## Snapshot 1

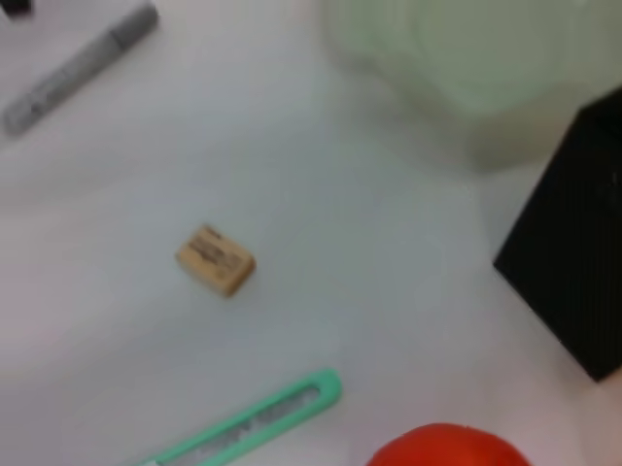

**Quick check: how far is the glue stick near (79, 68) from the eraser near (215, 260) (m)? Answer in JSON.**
{"answer_m": 0.151}

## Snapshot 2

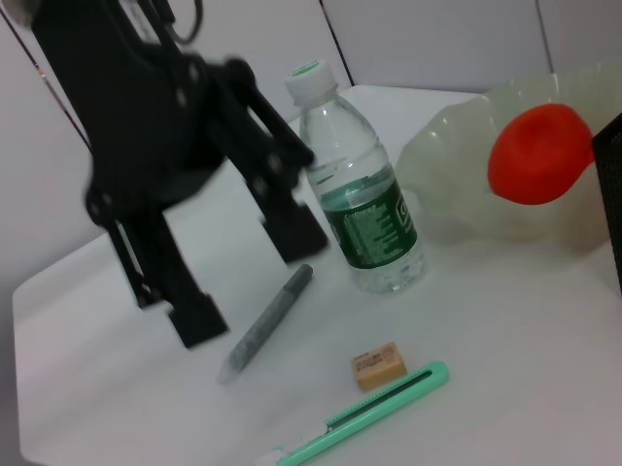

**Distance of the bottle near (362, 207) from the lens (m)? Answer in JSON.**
{"answer_m": 0.413}

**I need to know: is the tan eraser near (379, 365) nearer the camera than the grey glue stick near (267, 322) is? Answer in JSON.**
{"answer": true}

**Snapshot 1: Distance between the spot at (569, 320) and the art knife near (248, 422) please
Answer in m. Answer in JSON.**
{"answer_m": 0.148}

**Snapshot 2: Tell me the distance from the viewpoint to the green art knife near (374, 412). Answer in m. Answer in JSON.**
{"answer_m": 0.352}

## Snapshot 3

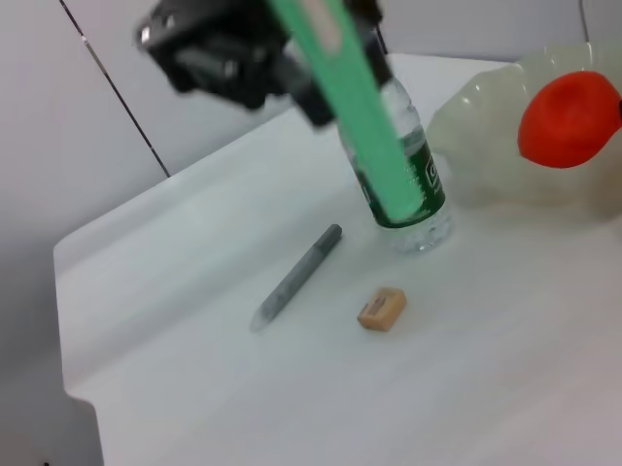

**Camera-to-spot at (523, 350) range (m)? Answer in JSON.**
{"answer_m": 0.348}

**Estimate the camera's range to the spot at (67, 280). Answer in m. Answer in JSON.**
{"answer_m": 0.709}

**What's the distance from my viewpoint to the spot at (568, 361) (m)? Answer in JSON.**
{"answer_m": 0.329}

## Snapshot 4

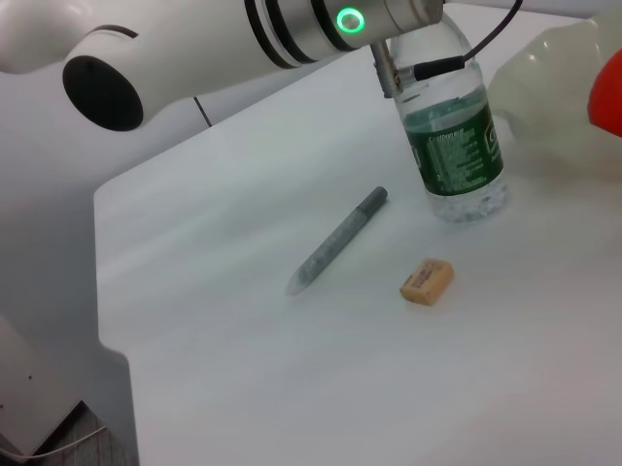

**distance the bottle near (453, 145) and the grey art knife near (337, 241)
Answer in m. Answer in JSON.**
{"answer_m": 0.124}

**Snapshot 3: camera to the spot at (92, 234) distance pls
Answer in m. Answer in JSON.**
{"answer_m": 0.807}

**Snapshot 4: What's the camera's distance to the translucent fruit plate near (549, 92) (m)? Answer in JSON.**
{"answer_m": 0.500}

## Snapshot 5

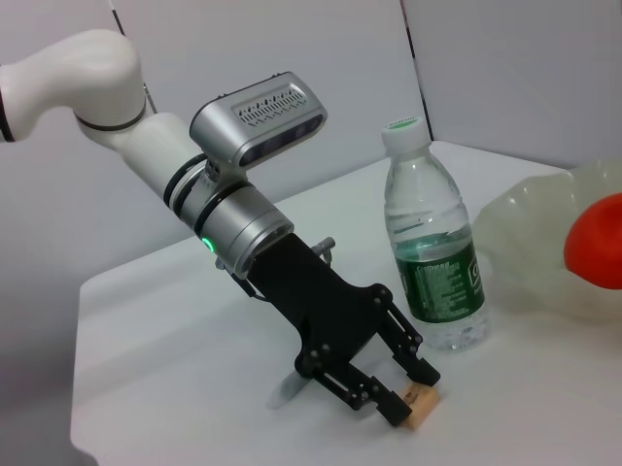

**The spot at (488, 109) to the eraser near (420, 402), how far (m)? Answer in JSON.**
{"answer_m": 0.530}

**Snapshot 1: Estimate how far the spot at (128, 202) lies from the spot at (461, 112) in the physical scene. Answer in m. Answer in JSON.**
{"answer_m": 0.191}

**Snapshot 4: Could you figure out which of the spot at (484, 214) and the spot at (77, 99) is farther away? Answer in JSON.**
{"answer": "spot at (484, 214)"}

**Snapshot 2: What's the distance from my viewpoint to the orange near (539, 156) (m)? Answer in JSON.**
{"answer_m": 0.439}

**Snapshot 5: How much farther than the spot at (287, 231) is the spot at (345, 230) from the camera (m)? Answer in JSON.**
{"answer_m": 0.331}

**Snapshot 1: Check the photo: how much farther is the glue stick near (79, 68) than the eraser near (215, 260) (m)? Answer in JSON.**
{"answer_m": 0.058}

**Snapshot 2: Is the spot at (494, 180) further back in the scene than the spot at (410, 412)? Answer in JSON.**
{"answer": true}

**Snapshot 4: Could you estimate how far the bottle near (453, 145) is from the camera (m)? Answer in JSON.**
{"answer_m": 0.401}

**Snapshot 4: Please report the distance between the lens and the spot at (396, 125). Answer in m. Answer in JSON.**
{"answer_m": 0.625}

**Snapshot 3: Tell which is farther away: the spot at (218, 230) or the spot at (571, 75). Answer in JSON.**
{"answer": "spot at (218, 230)"}

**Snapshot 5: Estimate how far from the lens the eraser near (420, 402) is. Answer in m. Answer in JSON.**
{"answer_m": 0.400}

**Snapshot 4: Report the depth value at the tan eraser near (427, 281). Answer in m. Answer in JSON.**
{"answer_m": 0.388}

